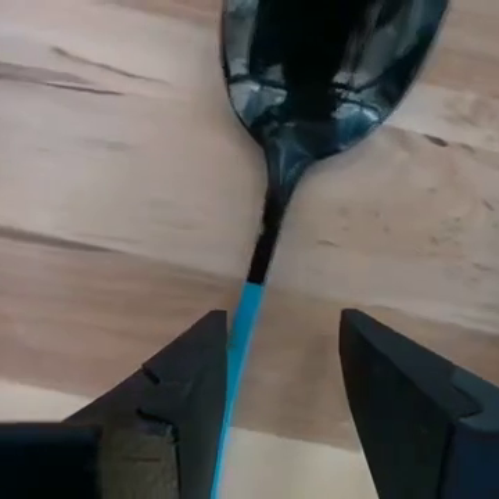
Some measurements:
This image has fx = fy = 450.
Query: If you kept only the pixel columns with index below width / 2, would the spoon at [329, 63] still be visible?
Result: no
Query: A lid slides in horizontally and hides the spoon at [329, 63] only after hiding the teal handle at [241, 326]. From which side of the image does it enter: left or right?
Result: left
